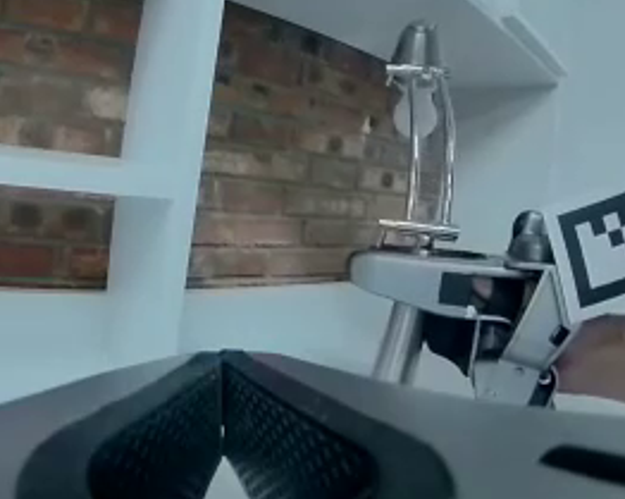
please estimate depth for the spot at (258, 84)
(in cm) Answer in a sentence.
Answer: Its depth is about 54.2 centimetres.
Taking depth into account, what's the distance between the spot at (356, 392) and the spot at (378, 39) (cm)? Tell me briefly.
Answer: Somewhere around 57.3 centimetres.
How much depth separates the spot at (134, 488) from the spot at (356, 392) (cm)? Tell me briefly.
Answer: Around 2.3 centimetres, I think.
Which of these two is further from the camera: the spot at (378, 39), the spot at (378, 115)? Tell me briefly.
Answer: Looks like the spot at (378, 115).
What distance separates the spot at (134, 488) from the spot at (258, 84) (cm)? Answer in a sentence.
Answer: They're about 57.3 centimetres apart.
